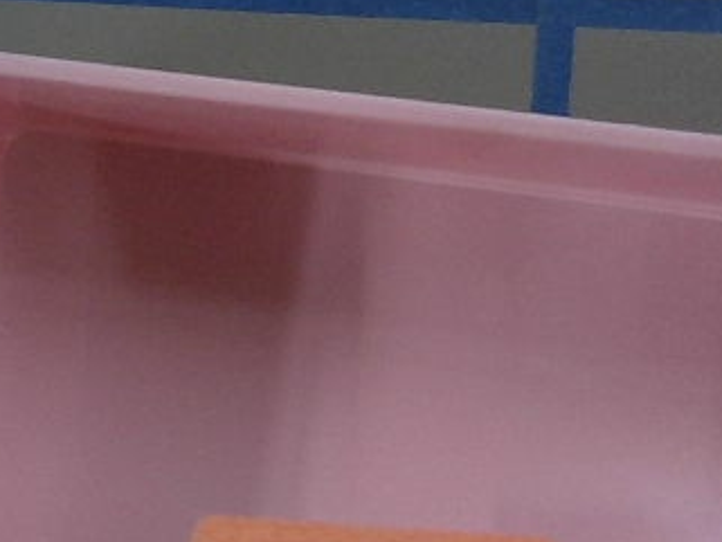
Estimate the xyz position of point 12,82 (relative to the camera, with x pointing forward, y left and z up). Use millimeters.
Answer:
(198, 69, 37)

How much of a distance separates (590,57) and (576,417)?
95 millimetres

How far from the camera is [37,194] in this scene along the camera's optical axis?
0.934ft

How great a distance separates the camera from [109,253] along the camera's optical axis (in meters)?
0.285

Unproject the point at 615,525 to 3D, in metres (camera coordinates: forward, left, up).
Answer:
(0.280, -0.065, -0.065)

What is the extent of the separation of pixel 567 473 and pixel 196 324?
10.6 cm

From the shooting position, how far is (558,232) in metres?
0.276

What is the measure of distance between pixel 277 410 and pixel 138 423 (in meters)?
0.039

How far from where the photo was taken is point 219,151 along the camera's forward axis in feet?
0.917

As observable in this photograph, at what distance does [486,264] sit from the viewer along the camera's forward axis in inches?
10.95

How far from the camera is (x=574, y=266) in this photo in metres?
0.277

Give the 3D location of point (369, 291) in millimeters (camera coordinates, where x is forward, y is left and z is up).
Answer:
(281, -2, -5)

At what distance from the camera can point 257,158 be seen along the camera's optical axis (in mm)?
279

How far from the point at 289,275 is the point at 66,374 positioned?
6.9cm

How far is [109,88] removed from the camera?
0.186 meters

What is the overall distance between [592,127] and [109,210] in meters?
0.152

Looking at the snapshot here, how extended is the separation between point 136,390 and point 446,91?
118 mm

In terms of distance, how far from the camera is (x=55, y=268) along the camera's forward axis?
28.6cm
